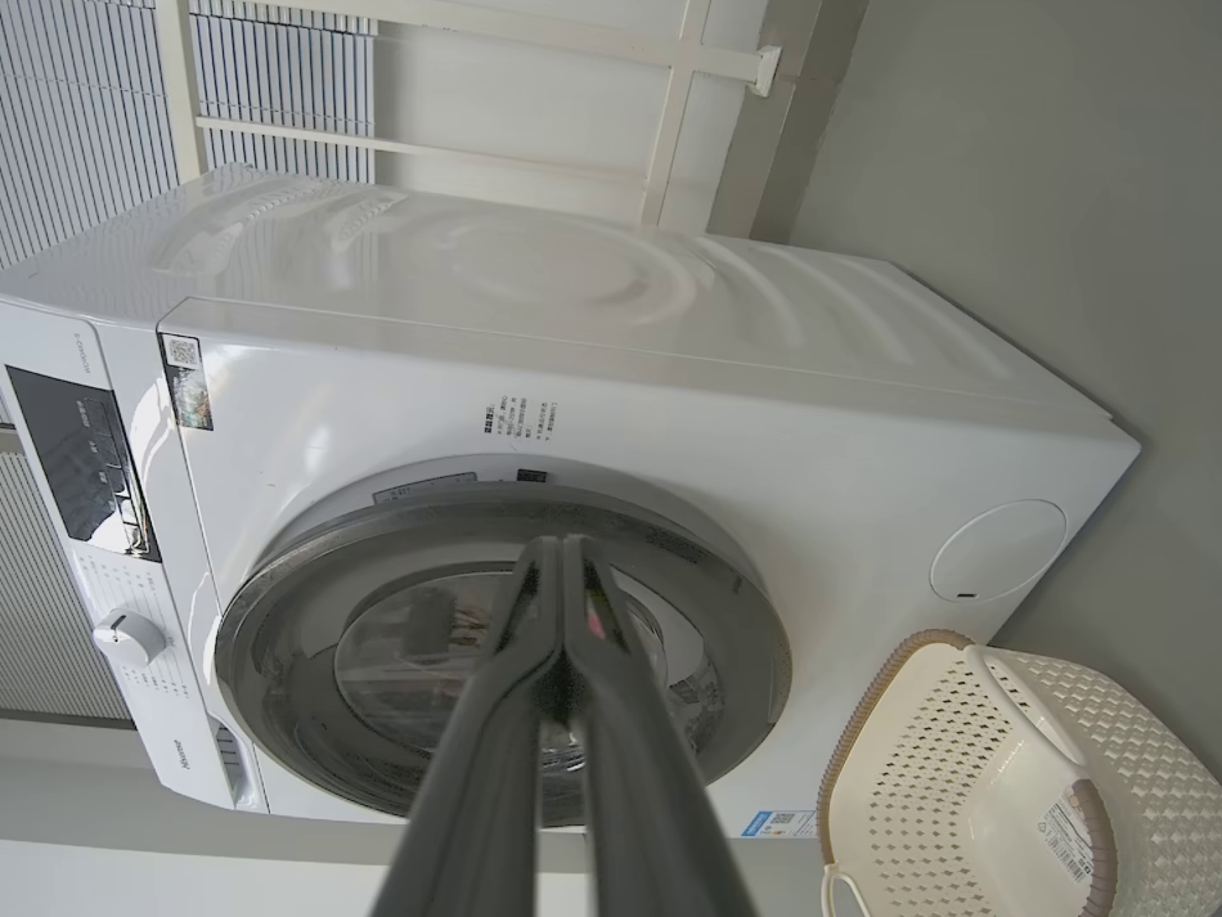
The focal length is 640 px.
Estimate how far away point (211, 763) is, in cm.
61.9
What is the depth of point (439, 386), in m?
0.392
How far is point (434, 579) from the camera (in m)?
0.465
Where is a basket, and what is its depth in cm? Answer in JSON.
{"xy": [985, 822], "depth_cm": 54.5}
